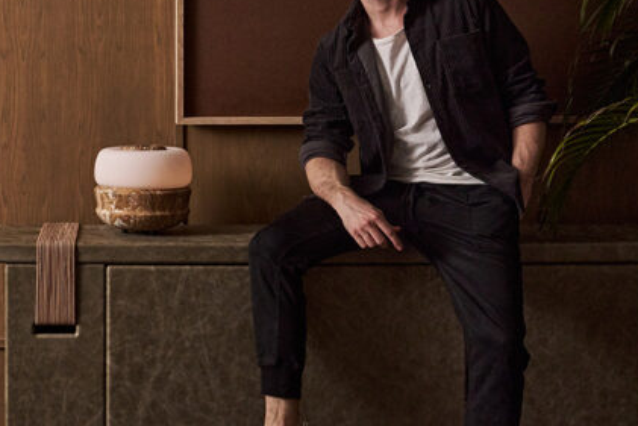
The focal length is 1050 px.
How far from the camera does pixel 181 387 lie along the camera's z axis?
243 cm

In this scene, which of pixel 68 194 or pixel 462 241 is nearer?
pixel 462 241

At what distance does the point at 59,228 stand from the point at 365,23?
0.91 m

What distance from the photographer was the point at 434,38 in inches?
95.9

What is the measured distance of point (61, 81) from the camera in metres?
2.75

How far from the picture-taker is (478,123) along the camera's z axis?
2415mm

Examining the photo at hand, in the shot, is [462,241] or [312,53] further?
[312,53]

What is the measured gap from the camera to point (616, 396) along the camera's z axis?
8.34ft

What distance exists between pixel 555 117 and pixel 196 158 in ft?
3.15

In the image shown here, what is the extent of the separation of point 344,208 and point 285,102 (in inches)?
22.0

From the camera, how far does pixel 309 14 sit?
9.13 ft

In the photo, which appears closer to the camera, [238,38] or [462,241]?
[462,241]

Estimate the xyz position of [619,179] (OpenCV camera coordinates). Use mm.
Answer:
(815, -95, 2967)

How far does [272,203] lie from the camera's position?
286cm

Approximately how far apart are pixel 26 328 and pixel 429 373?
3.08ft

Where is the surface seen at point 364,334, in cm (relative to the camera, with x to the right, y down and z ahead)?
(10, 28, 248)

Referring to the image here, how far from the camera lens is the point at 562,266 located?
2.51 metres

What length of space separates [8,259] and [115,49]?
71cm

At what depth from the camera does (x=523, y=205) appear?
7.86 ft

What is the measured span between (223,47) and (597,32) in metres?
1.00

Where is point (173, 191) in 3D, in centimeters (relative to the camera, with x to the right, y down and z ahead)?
(-35, -5, 252)
